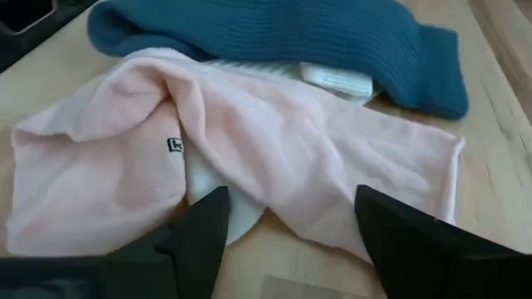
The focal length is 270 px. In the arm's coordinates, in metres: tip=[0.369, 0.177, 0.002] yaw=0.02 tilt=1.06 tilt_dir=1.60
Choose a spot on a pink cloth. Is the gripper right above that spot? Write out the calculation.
Pink cloth: pixel (333, 217)
Going straight down, the gripper lands at: (296, 196)
Offset right in the image ≈ 0.015 m
Offset up in the image ≈ -0.007 m
Image right, in the arm's axes = (cos(yaw), sin(yaw)) = (cos(0.02), sin(0.02)) = (1.000, 0.020)
Image up, in the arm's axes = (-sin(yaw), cos(yaw)) = (-0.020, 1.000)
Move = offset right × image right + offset up × image up = 0.015 × (1.000, 0.020) + (-0.007) × (-0.020, 1.000) = (0.015, -0.007) m
New position = tip + move = (0.369, 0.177) + (0.015, -0.007) = (0.384, 0.170) m
Length of the move = √(0.015² + (-0.007)²) = 0.017 m
Lined up (within 0.02 m)? 0.017 < 0.02, so yes
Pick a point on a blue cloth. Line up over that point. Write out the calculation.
Blue cloth: pixel (274, 33)
Going straight down, the gripper lands at: (296, 196)
Offset right in the image ≈ -0.009 m
Offset up in the image ≈ 0.093 m
Image right, in the arm's axes = (cos(yaw), sin(yaw)) = (cos(0.02), sin(0.02)) = (1.000, 0.020)
Image up, in the arm's axes = (-sin(yaw), cos(yaw)) = (-0.020, 1.000)
Move = offset right × image right + offset up × image up = -0.009 × (1.000, 0.020) + 0.093 × (-0.020, 1.000) = (-0.011, 0.093) m
New position = tip + move = (0.369, 0.177) + (-0.011, 0.093) = (0.358, 0.270) m
Length of the move = √((-0.011)² + 0.093²) = 0.094 m
Lined up before moving (within 0.02 m)? 0.094 ≥ 0.02, so no
